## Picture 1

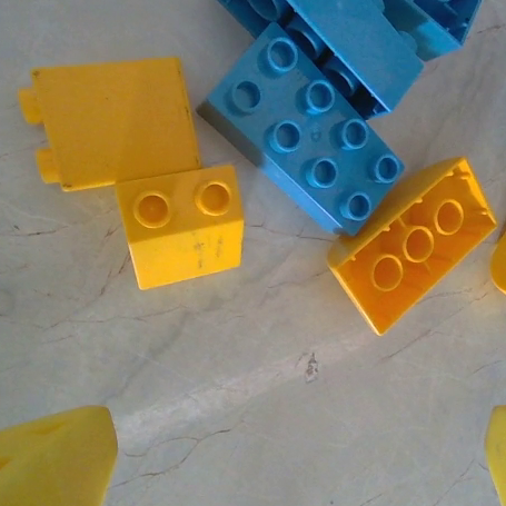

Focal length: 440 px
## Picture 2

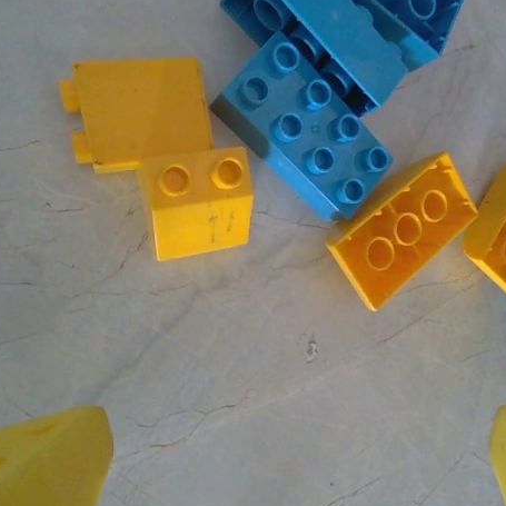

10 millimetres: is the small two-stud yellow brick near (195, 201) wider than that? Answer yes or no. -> yes
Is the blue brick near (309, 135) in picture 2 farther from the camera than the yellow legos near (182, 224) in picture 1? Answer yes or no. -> yes
